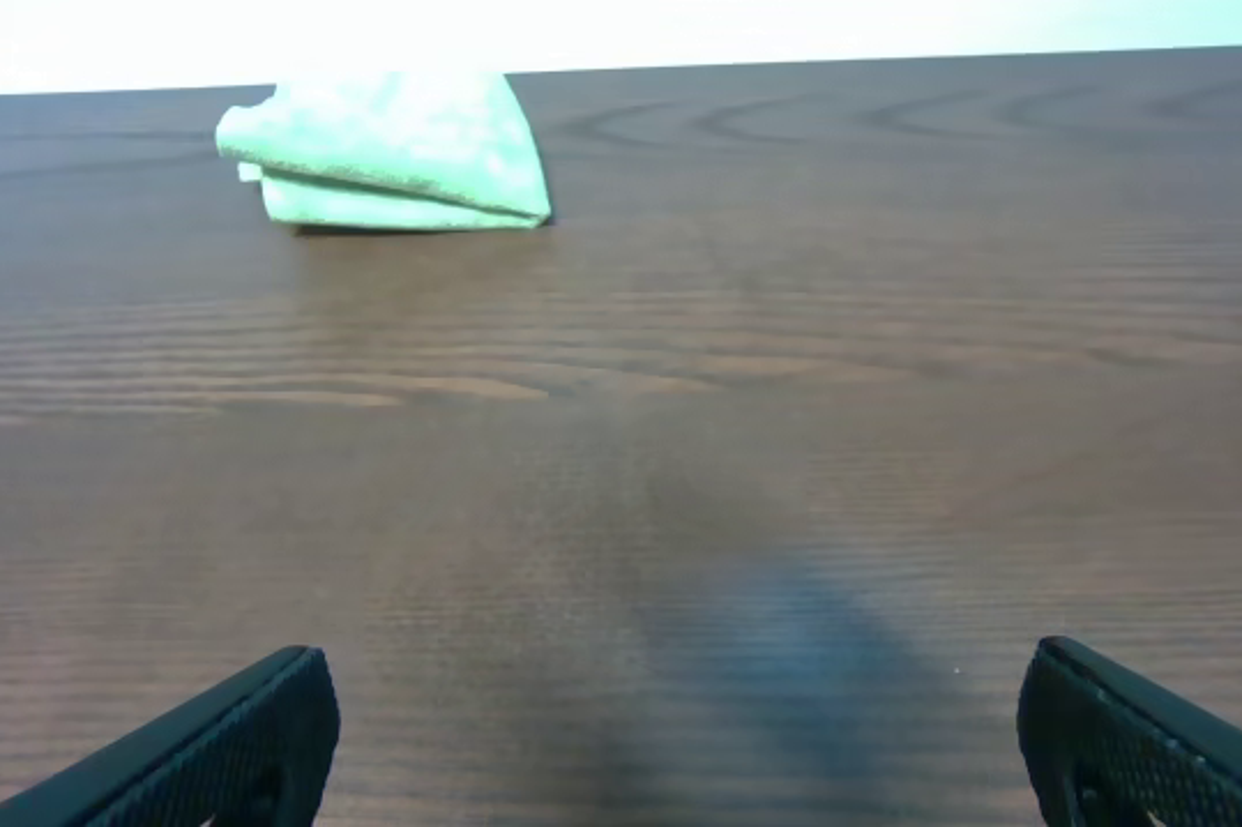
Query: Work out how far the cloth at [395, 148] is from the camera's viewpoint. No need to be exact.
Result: Approx. 15 in.
